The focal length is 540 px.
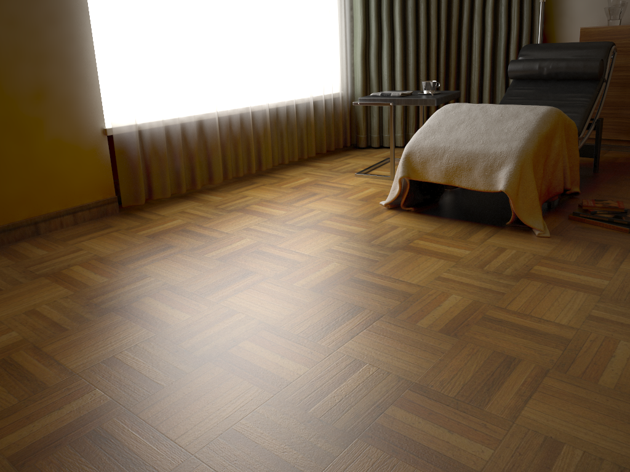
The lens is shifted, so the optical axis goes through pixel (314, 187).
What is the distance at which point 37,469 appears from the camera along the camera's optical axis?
117 cm

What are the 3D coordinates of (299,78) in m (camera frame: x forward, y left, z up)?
(3.93, 0.11, 0.78)

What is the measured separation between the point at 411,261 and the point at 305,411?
0.99 meters

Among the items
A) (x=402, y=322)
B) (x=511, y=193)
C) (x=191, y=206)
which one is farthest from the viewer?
(x=191, y=206)

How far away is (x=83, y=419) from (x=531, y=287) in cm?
147

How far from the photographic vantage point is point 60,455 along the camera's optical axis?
1215 mm

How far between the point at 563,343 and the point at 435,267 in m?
0.62

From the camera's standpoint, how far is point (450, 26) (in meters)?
4.38

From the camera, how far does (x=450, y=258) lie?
220 centimetres

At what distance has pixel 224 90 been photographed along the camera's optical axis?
3.39 meters

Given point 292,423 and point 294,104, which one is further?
point 294,104

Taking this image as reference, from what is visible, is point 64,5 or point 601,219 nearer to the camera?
point 601,219

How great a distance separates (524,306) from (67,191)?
7.36 ft

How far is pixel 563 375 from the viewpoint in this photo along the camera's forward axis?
55.8 inches

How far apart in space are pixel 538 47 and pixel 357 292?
2591mm

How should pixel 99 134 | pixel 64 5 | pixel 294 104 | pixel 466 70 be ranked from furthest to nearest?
pixel 466 70 > pixel 294 104 > pixel 99 134 > pixel 64 5

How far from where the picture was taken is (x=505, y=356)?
4.95 ft

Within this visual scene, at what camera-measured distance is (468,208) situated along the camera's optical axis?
2828mm

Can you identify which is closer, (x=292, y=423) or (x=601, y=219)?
(x=292, y=423)

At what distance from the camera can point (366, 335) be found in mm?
1653

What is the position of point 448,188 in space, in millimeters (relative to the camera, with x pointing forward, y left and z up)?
(3176, -778, -11)

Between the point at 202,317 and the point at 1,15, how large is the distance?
5.67 ft

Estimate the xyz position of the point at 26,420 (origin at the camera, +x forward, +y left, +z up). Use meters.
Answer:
(1.33, 0.71, -0.57)
